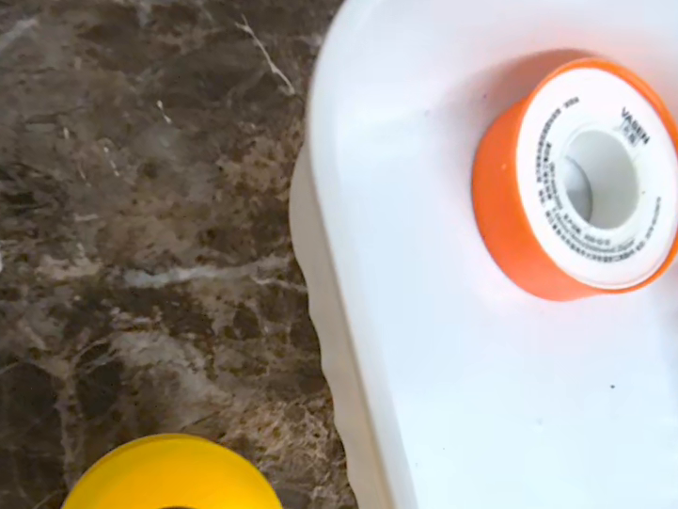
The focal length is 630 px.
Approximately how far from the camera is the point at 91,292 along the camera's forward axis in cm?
17.6

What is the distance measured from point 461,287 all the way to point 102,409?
0.115m

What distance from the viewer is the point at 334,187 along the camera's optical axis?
13.2 centimetres

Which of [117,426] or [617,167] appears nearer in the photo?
[117,426]

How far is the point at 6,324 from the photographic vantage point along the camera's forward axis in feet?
0.552

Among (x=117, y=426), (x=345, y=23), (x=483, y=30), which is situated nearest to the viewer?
(x=345, y=23)

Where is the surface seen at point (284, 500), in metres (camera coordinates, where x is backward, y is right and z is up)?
(-0.181, -0.016, -0.068)

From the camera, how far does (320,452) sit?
0.612 feet

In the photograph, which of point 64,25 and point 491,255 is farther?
point 491,255

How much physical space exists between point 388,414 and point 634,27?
0.496 ft

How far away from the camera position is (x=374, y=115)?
209 mm

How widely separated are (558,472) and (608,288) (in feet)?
0.201

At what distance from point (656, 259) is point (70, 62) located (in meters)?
0.186

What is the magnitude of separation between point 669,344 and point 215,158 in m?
0.171

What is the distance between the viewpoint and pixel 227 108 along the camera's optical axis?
0.198 meters

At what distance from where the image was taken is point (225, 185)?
19.3 cm

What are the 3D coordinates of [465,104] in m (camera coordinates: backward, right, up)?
(-0.219, 0.043, 0.045)

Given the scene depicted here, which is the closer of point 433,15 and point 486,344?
point 433,15

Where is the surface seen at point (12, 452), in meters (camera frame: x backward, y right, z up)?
(-0.163, -0.084, -0.048)

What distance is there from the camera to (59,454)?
0.166 meters

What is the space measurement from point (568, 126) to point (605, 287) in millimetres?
49

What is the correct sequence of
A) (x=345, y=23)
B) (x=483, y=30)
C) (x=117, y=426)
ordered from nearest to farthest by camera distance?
(x=345, y=23) < (x=117, y=426) < (x=483, y=30)

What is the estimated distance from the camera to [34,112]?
180 mm
